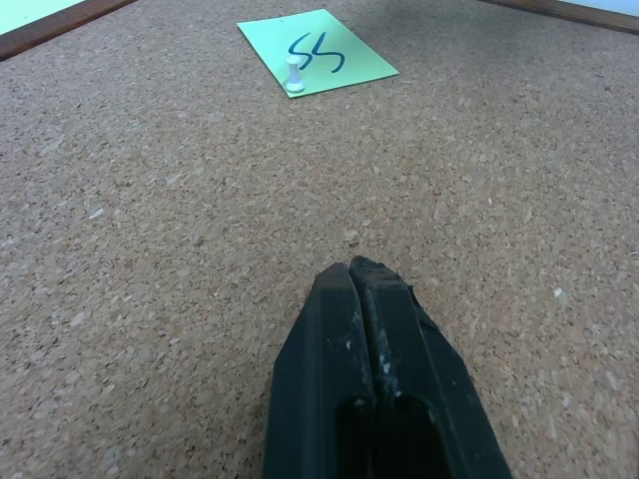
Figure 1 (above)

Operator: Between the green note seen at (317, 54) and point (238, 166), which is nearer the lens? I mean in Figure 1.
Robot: point (238, 166)
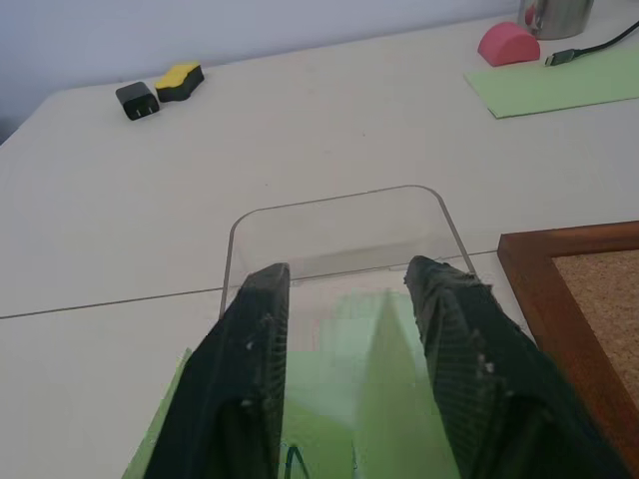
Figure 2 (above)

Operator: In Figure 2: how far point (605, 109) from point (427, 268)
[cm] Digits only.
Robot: 32.7
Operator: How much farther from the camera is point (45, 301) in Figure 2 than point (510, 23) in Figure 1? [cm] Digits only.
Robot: 5.3
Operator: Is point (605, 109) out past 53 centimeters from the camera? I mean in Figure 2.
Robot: no
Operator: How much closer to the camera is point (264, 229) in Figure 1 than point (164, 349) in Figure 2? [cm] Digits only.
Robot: 10.0
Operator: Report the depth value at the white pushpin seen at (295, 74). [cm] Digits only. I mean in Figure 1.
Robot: 16.2
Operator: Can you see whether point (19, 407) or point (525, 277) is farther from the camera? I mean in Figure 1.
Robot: point (525, 277)
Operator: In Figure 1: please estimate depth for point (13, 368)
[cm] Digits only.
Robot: 9.0
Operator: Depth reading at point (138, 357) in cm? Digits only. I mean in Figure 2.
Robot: 21.7
